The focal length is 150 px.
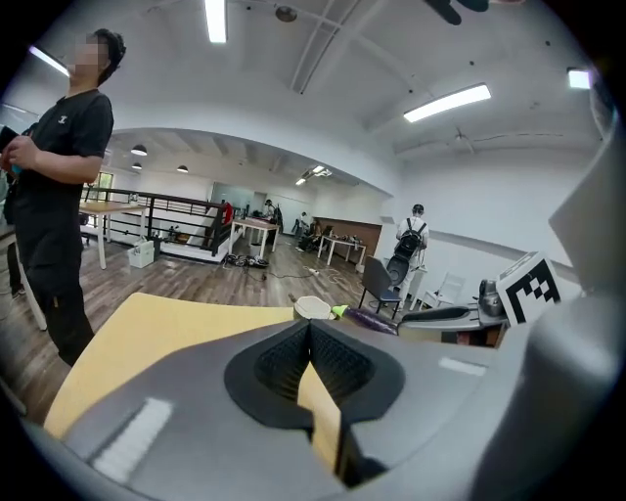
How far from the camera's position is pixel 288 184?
5.478 meters

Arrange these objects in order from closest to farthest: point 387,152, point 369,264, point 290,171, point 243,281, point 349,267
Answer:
1. point 369,264
2. point 243,281
3. point 387,152
4. point 349,267
5. point 290,171

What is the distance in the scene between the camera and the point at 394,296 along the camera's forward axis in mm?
1640

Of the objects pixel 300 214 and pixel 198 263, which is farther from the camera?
pixel 300 214

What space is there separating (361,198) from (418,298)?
154.56 inches

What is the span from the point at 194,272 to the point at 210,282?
0.392m

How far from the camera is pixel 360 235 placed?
4.934 meters

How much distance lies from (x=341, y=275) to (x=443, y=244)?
7.859 ft

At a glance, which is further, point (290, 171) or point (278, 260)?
point (290, 171)

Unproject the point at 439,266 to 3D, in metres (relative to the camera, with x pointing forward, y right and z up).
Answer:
(2.483, 2.684, -0.378)

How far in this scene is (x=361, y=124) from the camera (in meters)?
2.689

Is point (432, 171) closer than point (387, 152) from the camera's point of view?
Yes

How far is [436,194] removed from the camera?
8.329ft

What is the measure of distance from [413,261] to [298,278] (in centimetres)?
210.6

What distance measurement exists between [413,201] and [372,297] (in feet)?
8.223

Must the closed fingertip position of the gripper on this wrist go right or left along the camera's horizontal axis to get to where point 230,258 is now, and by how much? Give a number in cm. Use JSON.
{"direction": "left", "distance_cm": 151.4}

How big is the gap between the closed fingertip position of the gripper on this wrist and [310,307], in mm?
283

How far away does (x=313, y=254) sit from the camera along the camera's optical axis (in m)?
5.113

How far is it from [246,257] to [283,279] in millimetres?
889

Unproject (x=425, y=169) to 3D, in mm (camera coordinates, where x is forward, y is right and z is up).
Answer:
(2756, 2767, 1892)

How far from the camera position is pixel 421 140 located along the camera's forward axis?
8.009 ft

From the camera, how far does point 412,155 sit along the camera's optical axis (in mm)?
2918

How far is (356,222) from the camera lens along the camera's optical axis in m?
5.245

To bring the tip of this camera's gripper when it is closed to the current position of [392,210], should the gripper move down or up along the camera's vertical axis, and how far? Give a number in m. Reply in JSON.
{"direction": "up", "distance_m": 1.015}

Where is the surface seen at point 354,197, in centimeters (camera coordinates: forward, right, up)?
(539.5, 169.8, 198.6)

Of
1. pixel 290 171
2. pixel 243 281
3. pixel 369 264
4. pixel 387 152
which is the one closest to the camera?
pixel 369 264

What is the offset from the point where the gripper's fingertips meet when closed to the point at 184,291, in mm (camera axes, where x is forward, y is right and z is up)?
(1273, -1484, -447)
